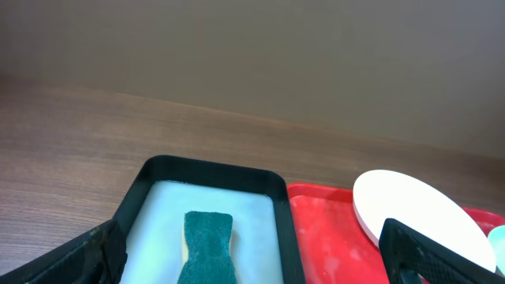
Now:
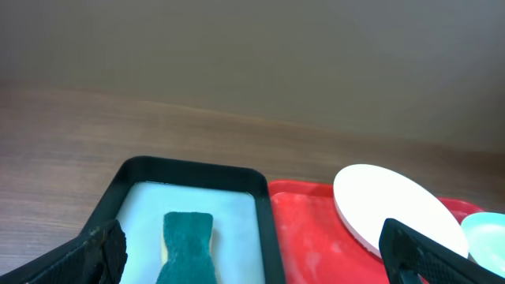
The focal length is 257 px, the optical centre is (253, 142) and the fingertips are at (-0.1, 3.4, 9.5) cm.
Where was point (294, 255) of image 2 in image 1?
[313, 259]
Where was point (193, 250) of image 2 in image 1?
[213, 250]
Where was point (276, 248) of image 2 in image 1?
[296, 252]
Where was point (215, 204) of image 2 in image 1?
[234, 205]
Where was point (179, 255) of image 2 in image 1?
[200, 255]
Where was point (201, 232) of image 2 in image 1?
[221, 232]
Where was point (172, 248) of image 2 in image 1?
[193, 247]
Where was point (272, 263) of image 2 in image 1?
[291, 266]
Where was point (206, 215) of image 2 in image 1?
[226, 216]
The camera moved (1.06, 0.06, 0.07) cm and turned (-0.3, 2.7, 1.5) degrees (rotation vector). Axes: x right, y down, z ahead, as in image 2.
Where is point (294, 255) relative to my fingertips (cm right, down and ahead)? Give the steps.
Match in image 1: (313, 259)
Lens distortion: small
With the camera's turn undone = (313, 259) rotated by (0.3, -2.7, -1.5) degrees = (303, 255)
Shift in x = 303 - 294 = 9 px, too small to triangulate
Depth ≈ 29.9 cm
Right of the camera = (x - centre x) * depth / focal length = (294 - 253) * 29.9 / 257 = 4.8 cm
Down from the camera = (y - centre y) * depth / focal length = (255 - 142) * 29.9 / 257 = 13.1 cm
Offset = (right, down, depth) - fingertips = (4.8, 13.1, 29.9) - (-0.1, 3.4, 9.5) = (4.9, 9.7, 20.4) cm
Would the fingertips close on that exact spot? no
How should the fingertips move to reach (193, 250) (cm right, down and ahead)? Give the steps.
Match in image 1: (213, 250)
Lens distortion: small, but the point shifts too little to triangulate reliably
Depth ≈ 24.6 cm
Right of the camera = (x - centre x) * depth / focal length = (193 - 253) * 24.6 / 257 = -5.7 cm
Down from the camera = (y - centre y) * depth / focal length = (250 - 142) * 24.6 / 257 = 10.3 cm
Offset = (right, down, depth) - fingertips = (-5.7, 10.3, 24.6) - (-0.1, 3.4, 9.5) = (-5.6, 6.9, 15.1) cm
Would the fingertips close on that exact spot? no
